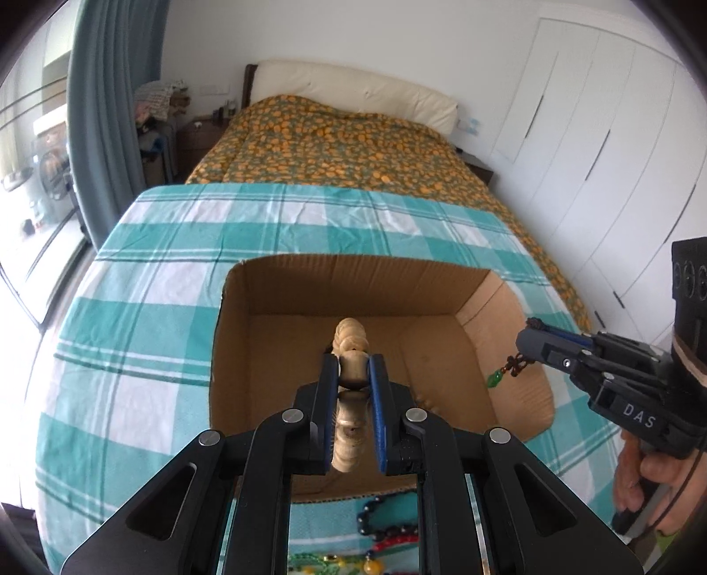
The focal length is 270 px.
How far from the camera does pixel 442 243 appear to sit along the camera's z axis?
0.483 metres

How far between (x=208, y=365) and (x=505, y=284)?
339mm

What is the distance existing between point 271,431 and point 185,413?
8.21 inches

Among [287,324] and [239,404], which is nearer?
[239,404]

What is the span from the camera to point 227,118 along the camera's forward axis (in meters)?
1.735

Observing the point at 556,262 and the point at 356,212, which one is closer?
the point at 356,212

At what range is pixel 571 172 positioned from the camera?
56.47 inches

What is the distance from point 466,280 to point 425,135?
200.5 cm

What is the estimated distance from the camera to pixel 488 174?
212.6 centimetres

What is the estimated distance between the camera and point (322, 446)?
0.227 feet

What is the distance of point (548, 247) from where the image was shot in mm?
1761

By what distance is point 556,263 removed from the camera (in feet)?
5.545

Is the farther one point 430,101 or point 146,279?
point 430,101

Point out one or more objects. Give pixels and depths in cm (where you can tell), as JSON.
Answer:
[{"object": "teal checked tablecloth", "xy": [132, 319], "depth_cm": 25.3}, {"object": "tan wooden bead bracelet", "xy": [350, 349]}, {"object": "open cardboard box", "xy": [353, 283], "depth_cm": 28.1}]

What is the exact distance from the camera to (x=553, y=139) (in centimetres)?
151.8

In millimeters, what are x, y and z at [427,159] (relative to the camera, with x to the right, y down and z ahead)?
(531, -935, 1697)

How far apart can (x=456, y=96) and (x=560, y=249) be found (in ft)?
5.168

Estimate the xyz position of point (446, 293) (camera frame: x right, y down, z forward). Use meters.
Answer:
(0.116, 0.000, 0.320)
